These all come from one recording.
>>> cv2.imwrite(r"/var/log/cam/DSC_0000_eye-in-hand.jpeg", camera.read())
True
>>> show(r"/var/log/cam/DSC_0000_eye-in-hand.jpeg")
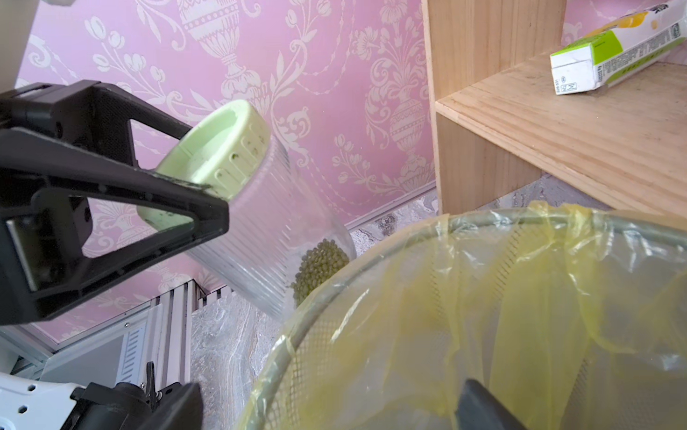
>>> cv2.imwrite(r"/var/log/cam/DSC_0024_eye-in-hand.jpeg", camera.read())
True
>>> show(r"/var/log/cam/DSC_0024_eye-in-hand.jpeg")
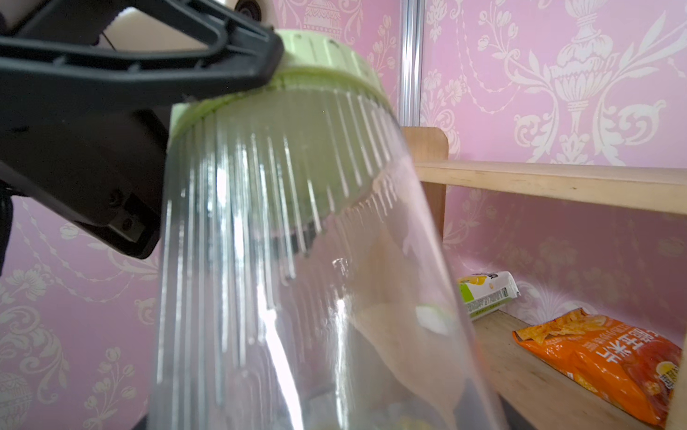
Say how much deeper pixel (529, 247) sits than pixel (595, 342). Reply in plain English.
It's 7.6 in farther away.
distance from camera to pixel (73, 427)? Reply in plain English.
Roughly 19.5 in from the viewpoint.
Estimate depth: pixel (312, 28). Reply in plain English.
23.6 in from the camera.
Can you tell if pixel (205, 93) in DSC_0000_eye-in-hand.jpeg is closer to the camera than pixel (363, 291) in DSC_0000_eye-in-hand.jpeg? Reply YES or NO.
NO.
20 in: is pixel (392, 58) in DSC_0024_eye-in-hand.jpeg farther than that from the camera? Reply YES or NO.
YES.
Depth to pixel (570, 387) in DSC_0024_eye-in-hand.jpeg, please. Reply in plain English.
I'd estimate 13.6 in.
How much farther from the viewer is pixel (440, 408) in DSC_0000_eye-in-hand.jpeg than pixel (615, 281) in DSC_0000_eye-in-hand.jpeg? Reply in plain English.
That's about 2.8 in.
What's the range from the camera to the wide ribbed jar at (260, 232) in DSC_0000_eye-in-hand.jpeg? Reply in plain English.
Somewhere near 6.5 in.
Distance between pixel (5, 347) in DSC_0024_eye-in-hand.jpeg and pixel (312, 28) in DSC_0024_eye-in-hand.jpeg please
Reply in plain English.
roughly 27.5 in
